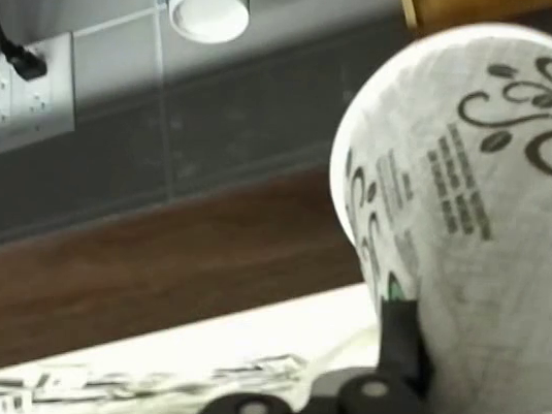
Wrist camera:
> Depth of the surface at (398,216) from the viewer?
176 mm
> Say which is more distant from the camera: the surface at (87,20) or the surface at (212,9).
The surface at (87,20)
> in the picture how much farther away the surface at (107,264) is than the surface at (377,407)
221 mm
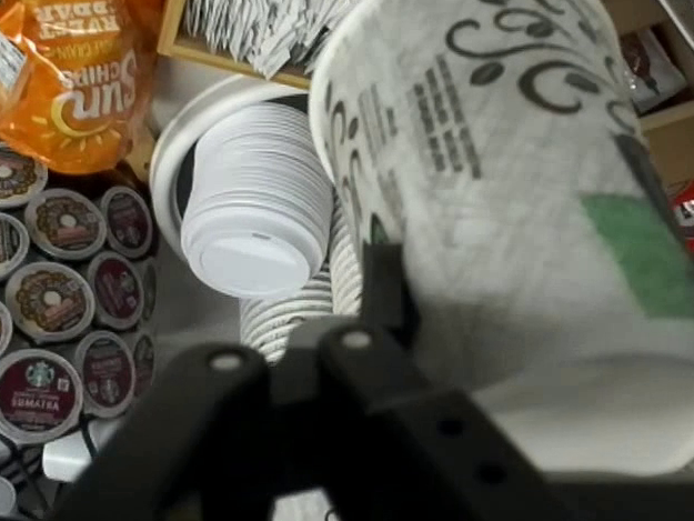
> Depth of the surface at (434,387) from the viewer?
107 mm
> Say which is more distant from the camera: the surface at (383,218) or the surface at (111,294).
The surface at (111,294)
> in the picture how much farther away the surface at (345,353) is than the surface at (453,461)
31 mm
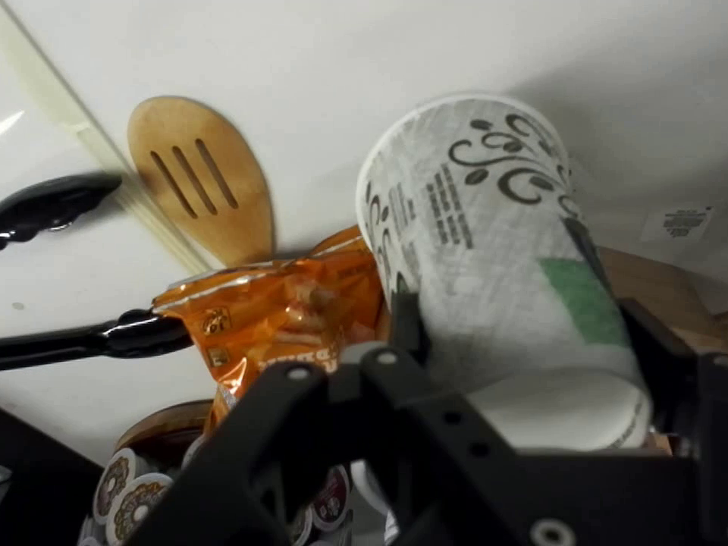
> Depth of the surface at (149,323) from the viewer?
341 mm
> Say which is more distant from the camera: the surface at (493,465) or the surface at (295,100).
The surface at (295,100)
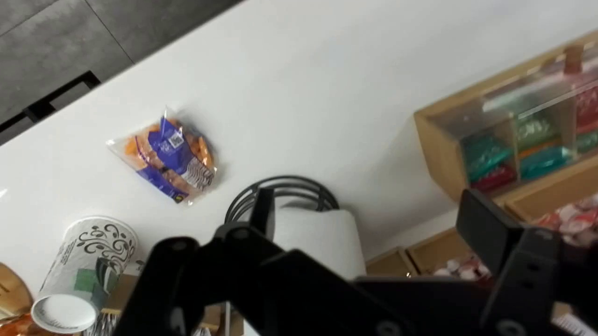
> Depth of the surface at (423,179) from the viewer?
483 mm
